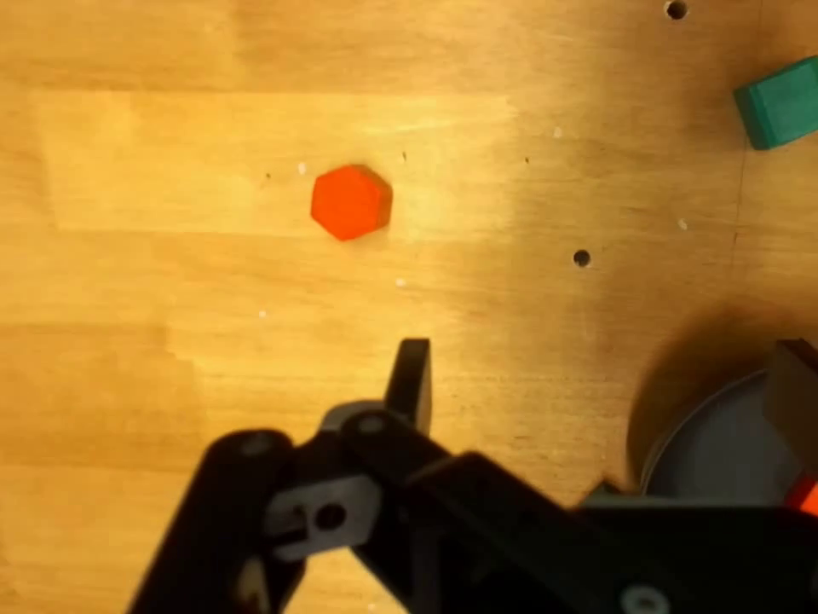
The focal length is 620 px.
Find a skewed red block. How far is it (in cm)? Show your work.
Pixel: (352, 193)
Endpoints: (351, 165), (351, 239)
Span in the image = 239 - 165 = 74 px
Real span: about 3.7 cm
Distance = focal length * real span / span in the image = 620 * 3.7 / 74 = 31.0 cm
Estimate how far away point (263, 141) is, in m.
0.345
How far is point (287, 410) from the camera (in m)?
0.381
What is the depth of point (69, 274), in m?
0.374
